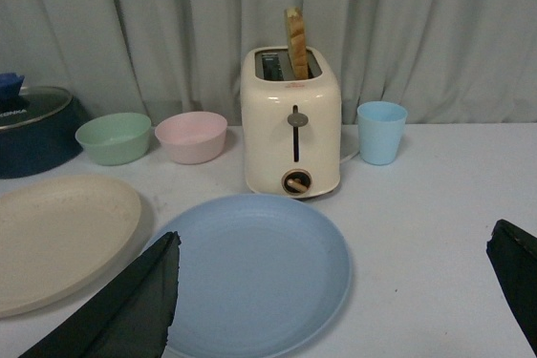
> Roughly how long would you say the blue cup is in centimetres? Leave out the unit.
10.5
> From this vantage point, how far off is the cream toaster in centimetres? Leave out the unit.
45.4
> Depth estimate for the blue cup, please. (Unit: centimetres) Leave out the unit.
57.5
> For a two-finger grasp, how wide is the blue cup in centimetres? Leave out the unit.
6.7
